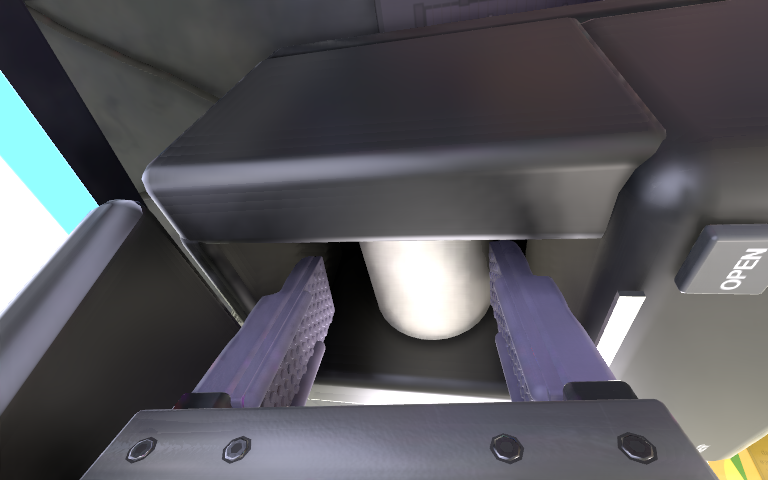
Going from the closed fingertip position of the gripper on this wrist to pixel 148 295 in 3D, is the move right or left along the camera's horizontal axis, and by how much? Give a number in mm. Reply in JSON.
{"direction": "left", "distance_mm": 68}

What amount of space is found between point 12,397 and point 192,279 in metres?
0.051

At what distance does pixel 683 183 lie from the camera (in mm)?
66

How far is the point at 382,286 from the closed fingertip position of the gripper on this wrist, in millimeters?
12

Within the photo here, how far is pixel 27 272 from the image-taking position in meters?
0.112

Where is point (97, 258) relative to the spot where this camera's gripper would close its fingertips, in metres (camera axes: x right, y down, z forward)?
(-0.072, -0.012, -0.073)

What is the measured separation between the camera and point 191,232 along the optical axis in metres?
0.108

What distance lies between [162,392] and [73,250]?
0.129 feet

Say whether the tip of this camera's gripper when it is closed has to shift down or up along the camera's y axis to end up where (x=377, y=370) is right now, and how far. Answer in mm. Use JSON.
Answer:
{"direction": "down", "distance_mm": 44}

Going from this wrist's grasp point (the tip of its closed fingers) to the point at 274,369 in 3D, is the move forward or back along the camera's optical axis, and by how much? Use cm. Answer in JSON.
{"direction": "back", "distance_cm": 5.7}

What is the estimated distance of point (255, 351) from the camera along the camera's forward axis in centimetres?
9.9

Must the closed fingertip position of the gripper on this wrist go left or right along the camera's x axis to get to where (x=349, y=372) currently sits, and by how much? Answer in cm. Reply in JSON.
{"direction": "left", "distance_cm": 2.6}

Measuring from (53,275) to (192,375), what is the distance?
0.044 m

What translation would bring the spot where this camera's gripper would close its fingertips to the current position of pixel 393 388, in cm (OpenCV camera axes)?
(-0.5, 5.1, 1.2)

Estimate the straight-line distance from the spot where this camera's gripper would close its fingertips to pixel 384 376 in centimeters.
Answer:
4.9

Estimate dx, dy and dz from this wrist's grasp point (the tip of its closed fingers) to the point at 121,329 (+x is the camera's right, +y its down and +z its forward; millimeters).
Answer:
(-68, 4, -72)

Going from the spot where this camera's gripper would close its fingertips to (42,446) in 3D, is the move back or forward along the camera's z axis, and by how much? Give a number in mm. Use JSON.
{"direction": "back", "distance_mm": 91}

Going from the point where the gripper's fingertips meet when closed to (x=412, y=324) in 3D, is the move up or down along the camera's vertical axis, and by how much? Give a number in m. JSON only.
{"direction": "down", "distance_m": 0.023}

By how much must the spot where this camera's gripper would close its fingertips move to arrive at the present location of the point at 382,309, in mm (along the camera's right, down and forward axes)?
(-10, 18, 26)

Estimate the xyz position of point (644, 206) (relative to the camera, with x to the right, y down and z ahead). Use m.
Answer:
(0.051, -0.007, 0.071)
